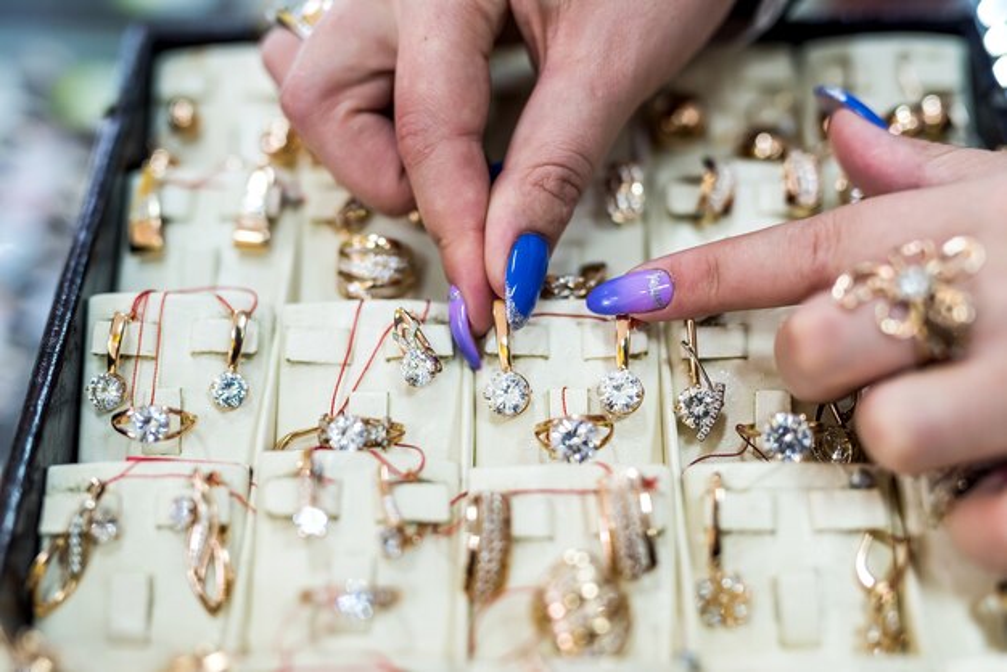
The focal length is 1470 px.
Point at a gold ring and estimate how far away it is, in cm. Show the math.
Pixel: (919, 295)
Opposite edges: (832, 290), (970, 296)
Size in pixels = √((970 − 832)² + (296 − 290)²) = 138 px
Physical size ≈ 2.2 cm
Depth = focal length × physical size ÷ size in pixels = 1470 × 2.2 ÷ 138 = 23.4 cm
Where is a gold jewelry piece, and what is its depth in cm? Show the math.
Pixel: (718, 582)
Opposite edges: (711, 476), (724, 626)
Size in pixels = √((724 − 711)² + (626 − 476)²) = 151 px
Physical size ≈ 2.6 cm
Depth = focal length × physical size ÷ size in pixels = 1470 × 2.6 ÷ 151 = 25.3 cm
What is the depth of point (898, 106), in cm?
31.8
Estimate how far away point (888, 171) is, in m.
0.264
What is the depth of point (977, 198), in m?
0.243
